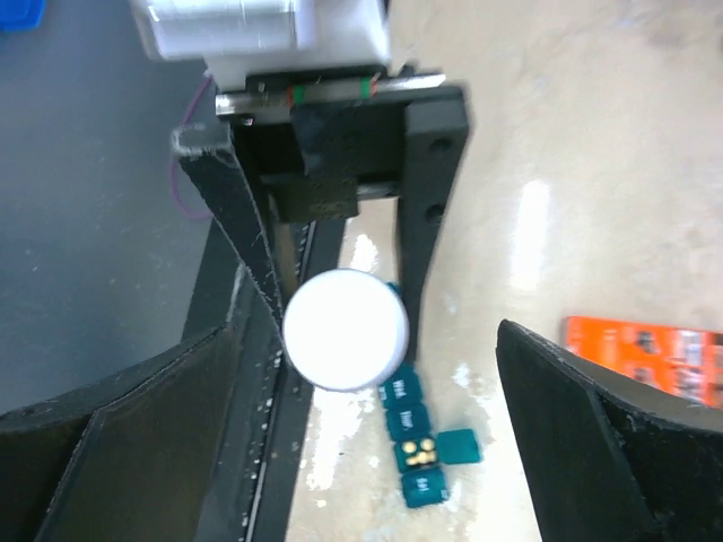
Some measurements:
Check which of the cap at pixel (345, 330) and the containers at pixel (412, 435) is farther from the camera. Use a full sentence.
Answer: Of the cap at pixel (345, 330) and the containers at pixel (412, 435), the camera is farther from the containers.
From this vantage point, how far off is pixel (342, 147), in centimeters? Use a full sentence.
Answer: Relative to the camera, pixel (342, 147) sits at a depth of 17.0 centimeters.
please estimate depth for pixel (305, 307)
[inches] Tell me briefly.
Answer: Pixel (305, 307) has a depth from the camera of 6.2 inches.
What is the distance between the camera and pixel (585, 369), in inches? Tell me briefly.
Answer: Pixel (585, 369) sits 3.9 inches from the camera.
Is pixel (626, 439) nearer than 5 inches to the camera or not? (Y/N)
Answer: Y.
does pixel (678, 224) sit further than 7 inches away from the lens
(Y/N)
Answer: Y.
